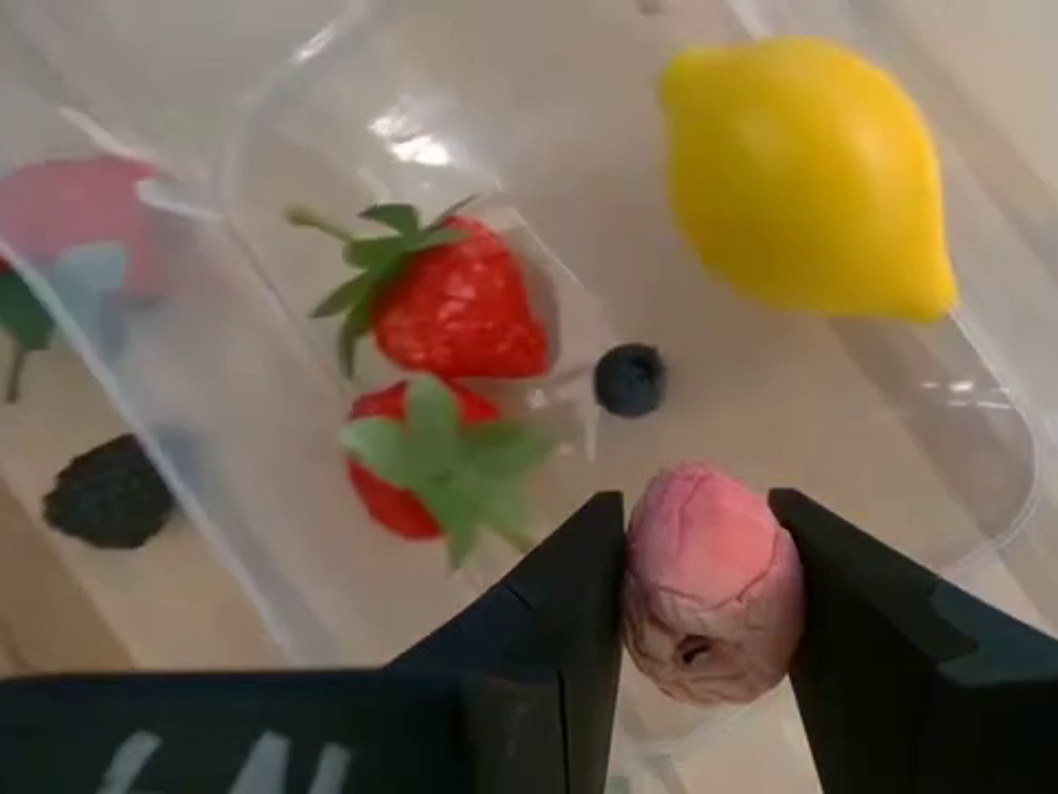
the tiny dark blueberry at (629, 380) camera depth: 14.6cm
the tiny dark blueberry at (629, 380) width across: 1.5cm
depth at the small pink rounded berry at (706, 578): 8.2cm
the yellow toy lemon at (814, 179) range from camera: 11.4cm
